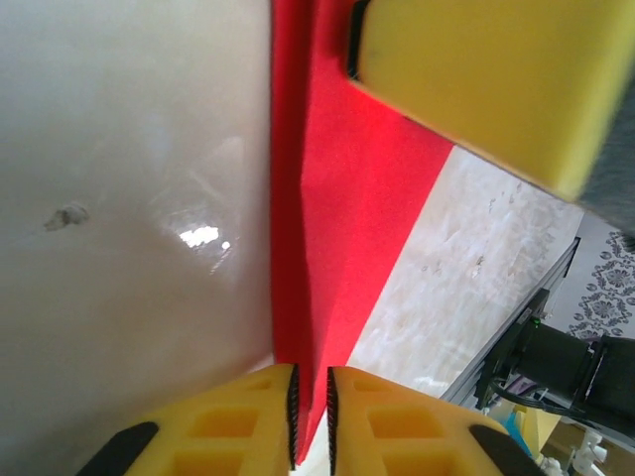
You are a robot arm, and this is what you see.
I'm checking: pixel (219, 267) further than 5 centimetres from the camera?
yes
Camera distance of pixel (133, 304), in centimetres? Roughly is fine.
about 7 centimetres
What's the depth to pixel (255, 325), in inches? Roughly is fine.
about 4 inches
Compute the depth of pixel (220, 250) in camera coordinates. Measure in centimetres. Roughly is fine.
about 8 centimetres
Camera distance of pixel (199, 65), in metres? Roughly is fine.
about 0.06 metres
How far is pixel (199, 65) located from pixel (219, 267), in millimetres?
about 38 millimetres
